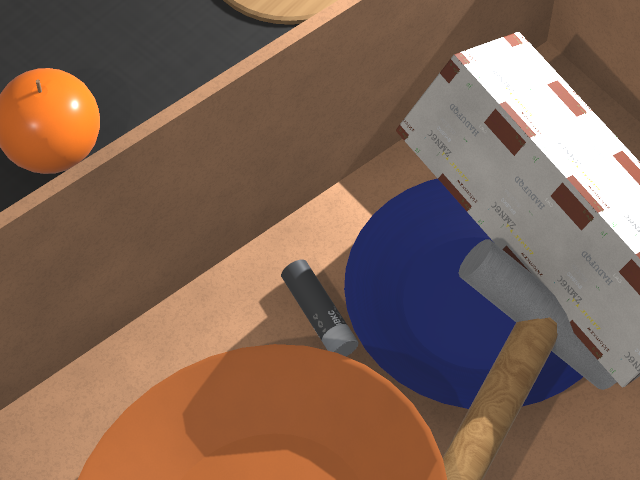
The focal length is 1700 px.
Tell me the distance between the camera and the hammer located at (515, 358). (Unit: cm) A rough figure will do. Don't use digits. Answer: Ninety-five centimetres
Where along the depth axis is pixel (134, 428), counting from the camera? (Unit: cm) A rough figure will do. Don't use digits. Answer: Ninety-seven centimetres
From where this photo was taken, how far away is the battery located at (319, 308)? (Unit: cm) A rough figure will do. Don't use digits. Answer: One hundred two centimetres
